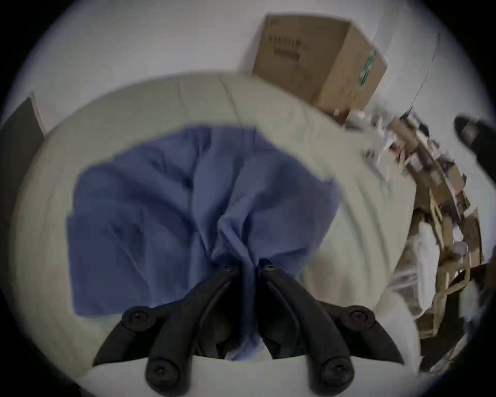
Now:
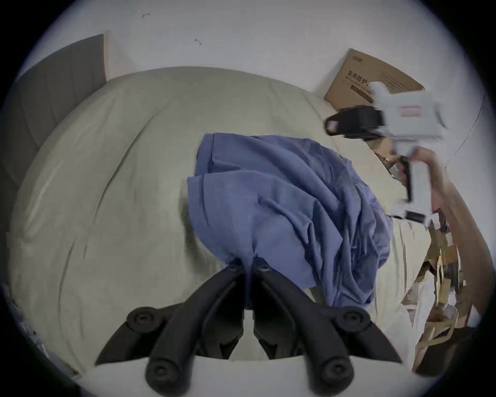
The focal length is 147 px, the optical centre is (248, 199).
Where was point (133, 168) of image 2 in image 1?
[45, 227]
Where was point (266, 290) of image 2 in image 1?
on the gripper
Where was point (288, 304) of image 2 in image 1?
on the gripper
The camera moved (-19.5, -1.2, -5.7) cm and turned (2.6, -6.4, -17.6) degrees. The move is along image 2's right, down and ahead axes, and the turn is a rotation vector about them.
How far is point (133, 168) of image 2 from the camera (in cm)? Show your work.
Match in image 1: (45, 227)
Lens distortion: too large to triangulate
Depth ≈ 17.4 cm
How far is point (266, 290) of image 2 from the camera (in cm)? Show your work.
Match in image 1: it moves with the camera, so can't triangulate
Depth ≈ 7.1 cm
